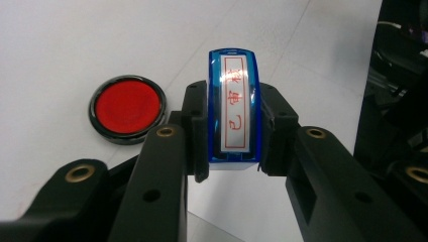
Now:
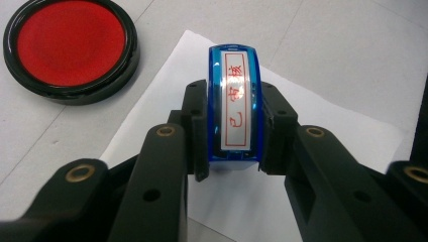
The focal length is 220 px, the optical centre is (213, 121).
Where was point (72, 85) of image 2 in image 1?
[128, 132]
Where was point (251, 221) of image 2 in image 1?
[241, 220]
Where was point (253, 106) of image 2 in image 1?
moved
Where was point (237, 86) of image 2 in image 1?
moved
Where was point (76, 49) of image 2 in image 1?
[130, 110]
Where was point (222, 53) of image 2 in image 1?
moved
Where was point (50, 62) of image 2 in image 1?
[115, 118]
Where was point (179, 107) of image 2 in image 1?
hidden
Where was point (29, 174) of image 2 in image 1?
hidden
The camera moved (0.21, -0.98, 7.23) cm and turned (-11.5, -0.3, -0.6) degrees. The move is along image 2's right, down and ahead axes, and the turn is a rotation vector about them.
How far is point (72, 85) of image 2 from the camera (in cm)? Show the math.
Match in image 1: (128, 132)
Lens distortion: small
With the camera's turn undone = (128, 132) rotated by (11.5, 0.3, 0.6) degrees = (129, 87)
Parallax in x = 129 - 72 = 57 px
Pixels from centre = 129 - 213 = -84 px
Depth = (focal length * move right - pixels from centre * move ahead) / parallax = (220 * 0.21 - (-84) * 7.23) / 57 = (46.2 - (-607.32)) / 57 = 653.52 / 57 = 11.5 cm
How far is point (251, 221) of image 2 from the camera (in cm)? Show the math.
Match in image 1: (241, 220)
Lens distortion: small
With the camera's turn undone = (241, 220) rotated by (11.5, 0.3, 0.6) degrees = (240, 171)
Parallax in y = 171 - 221 = -50 px
Pixels from centre = 171 - 121 = 50 px
Depth = (focal length * move down - pixels from centre * move ahead) / parallax = (220 * (-0.98) - 50 * 7.23) / (-50) = (-215.6 - 361.5) / (-50) = -577.1 / (-50) = 11.5 cm
